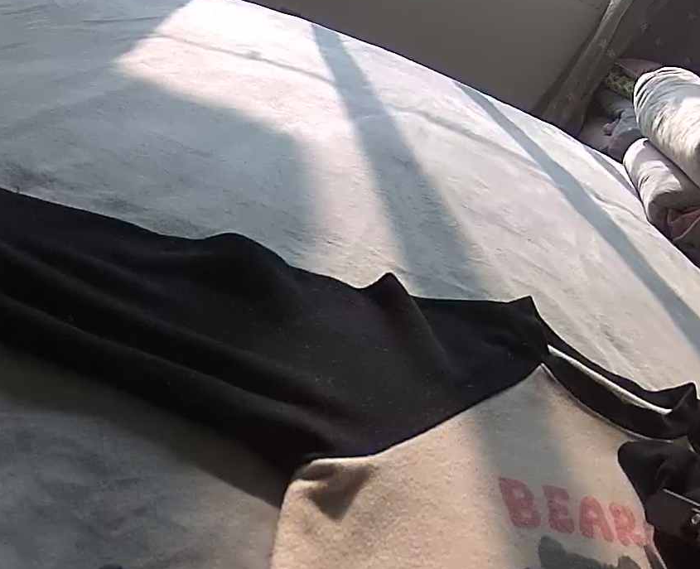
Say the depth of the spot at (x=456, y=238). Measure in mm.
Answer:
487
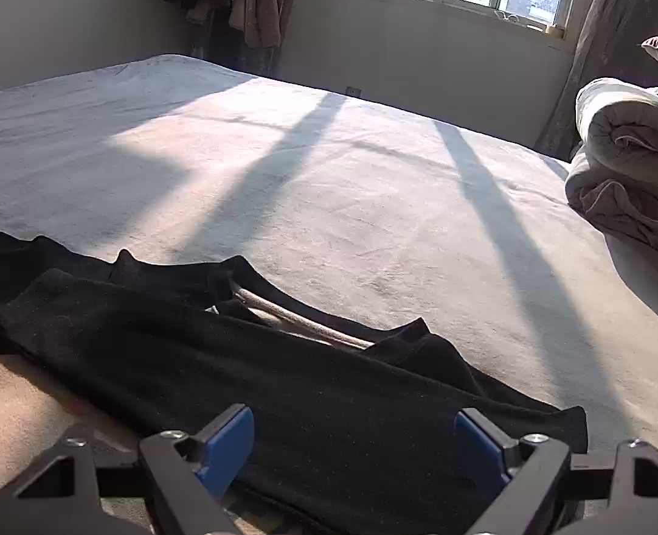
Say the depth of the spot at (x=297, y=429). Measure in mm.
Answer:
240
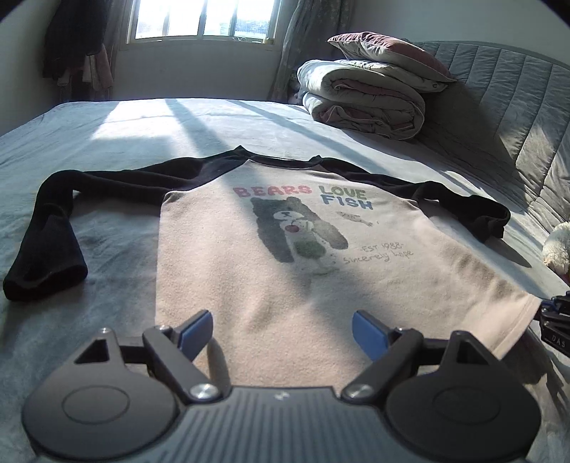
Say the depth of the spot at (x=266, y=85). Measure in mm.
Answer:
2059
